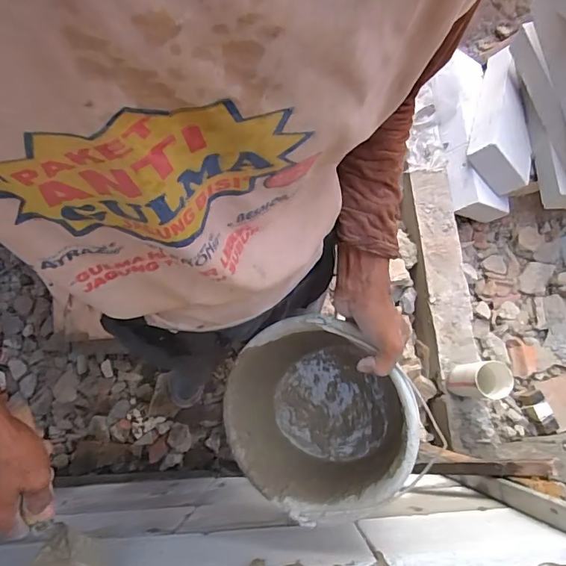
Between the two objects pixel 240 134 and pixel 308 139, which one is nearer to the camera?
pixel 240 134

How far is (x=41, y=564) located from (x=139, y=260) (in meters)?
0.372

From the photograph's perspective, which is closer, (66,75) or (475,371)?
(66,75)

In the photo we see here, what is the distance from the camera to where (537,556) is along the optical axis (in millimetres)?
517

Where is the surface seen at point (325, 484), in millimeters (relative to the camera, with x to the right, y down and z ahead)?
(57, 272, 613)

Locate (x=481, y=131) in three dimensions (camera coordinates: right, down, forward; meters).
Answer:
(0.675, -0.515, 1.546)

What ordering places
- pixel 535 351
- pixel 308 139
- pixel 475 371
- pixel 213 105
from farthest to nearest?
pixel 535 351
pixel 475 371
pixel 308 139
pixel 213 105

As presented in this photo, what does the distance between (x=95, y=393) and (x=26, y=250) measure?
1277 mm

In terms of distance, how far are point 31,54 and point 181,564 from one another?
2.087 feet

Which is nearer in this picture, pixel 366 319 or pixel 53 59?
pixel 53 59

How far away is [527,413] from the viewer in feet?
4.927

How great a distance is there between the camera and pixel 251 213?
1.179 ft

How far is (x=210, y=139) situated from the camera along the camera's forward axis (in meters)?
0.265

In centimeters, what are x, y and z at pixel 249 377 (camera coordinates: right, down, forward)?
(-4.6, 13.2, 63.6)

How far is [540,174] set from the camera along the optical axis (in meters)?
1.532

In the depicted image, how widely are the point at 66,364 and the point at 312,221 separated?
1.316 metres

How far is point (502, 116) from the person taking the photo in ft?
5.042

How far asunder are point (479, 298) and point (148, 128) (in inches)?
63.93

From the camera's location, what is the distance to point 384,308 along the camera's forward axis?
490 millimetres

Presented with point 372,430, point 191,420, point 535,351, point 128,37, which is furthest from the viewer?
point 535,351

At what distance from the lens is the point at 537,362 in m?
1.564

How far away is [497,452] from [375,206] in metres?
1.158

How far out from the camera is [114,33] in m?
0.189
